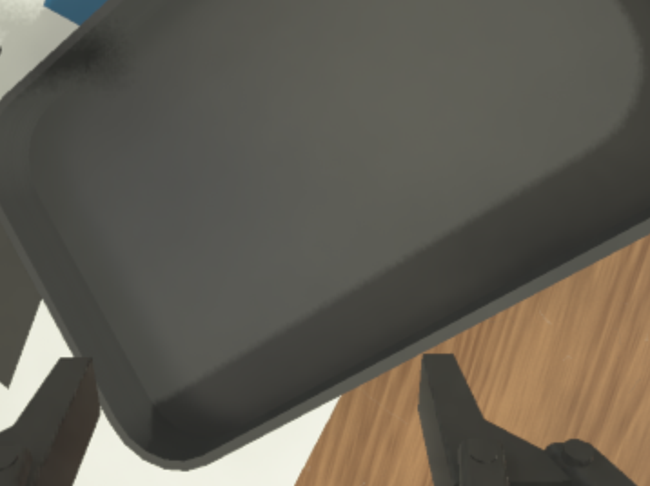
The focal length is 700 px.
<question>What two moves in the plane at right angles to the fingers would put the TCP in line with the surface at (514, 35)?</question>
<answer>8.7 centimetres right / 3.8 centimetres up</answer>
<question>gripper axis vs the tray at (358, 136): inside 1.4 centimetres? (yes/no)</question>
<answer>No</answer>
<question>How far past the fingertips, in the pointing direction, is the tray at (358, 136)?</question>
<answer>16.0 centimetres</answer>
